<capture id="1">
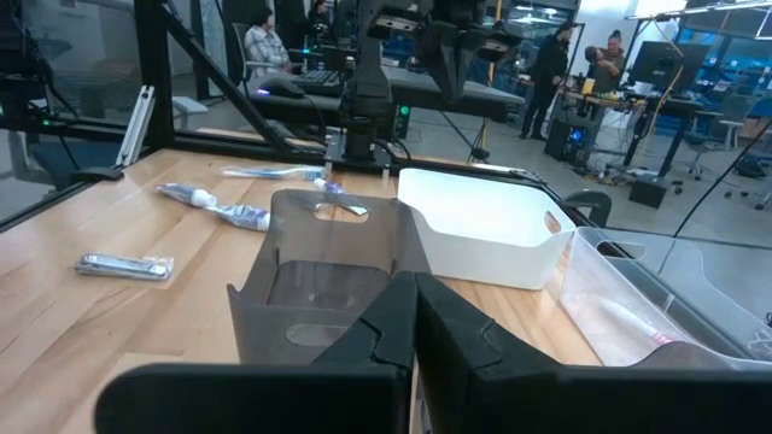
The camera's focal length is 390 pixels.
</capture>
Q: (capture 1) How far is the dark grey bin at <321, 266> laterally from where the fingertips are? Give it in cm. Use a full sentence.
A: The left/right displacement of the dark grey bin at <321, 266> relative to the tool tip is 7.8 centimeters to the left.
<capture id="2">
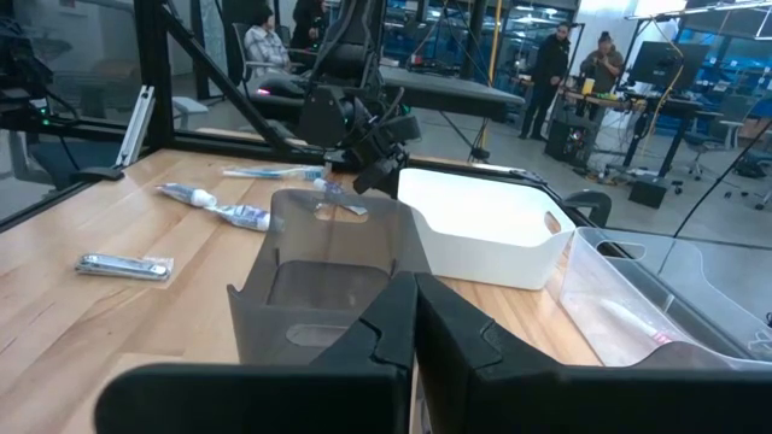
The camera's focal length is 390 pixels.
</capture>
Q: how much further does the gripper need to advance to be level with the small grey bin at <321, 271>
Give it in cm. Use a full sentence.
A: Projected onto the approach axis, the distance from the fingertips to the small grey bin at <321, 271> comes to 27.5 centimeters.
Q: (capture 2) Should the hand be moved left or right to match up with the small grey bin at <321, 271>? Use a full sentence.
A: To grasp the small grey bin at <321, 271>, the jaws have to slide left.
